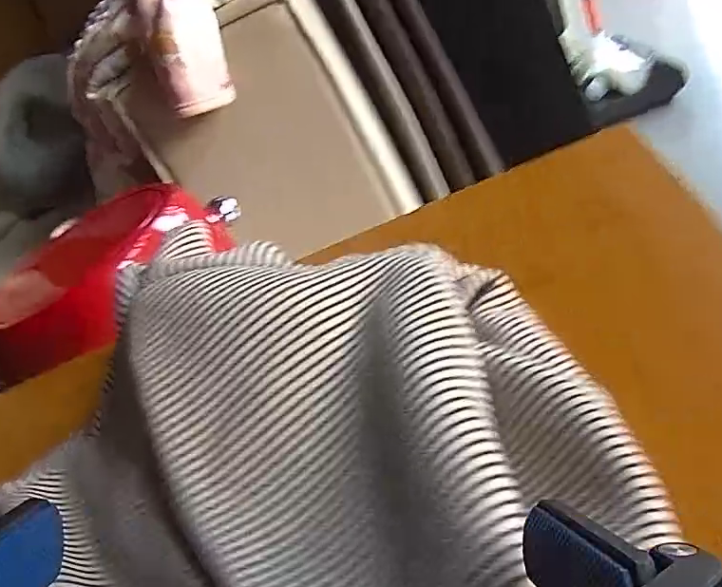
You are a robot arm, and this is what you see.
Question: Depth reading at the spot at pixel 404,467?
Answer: 8 inches

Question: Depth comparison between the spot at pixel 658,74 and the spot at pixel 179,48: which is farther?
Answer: the spot at pixel 658,74

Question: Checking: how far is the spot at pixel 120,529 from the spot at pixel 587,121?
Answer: 53 inches

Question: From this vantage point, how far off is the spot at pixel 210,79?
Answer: 28 inches

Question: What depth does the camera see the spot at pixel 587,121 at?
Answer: 54 inches

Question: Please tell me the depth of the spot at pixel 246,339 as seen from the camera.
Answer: 10 inches

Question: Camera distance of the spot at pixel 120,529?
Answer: 10 inches

